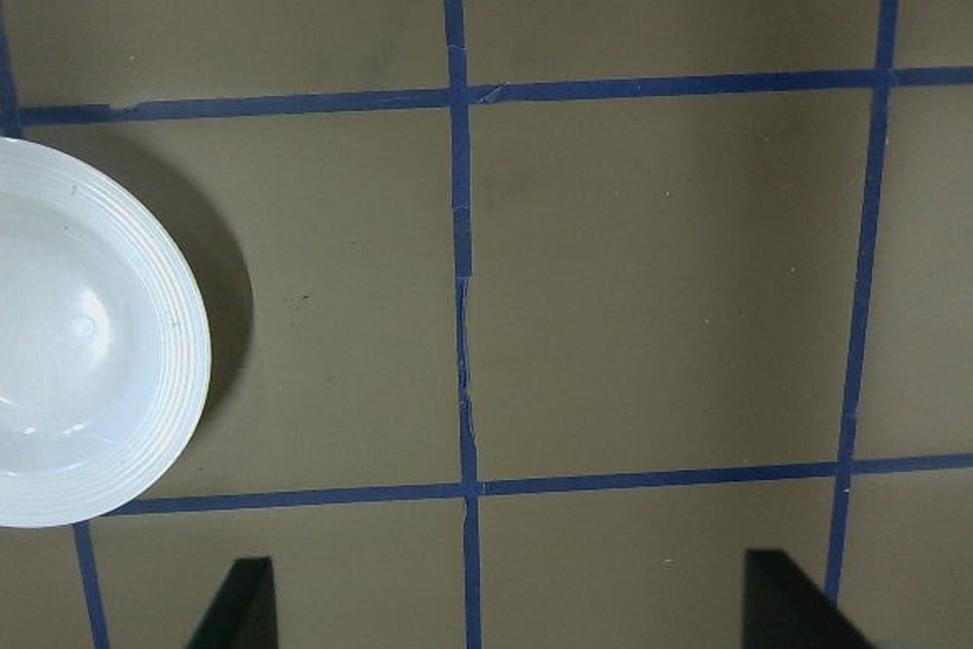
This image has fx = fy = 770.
The plate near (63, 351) — left of the gripper or not?
Yes
Does the TCP fall short of the plate after 69 centimeters along its heading?
No
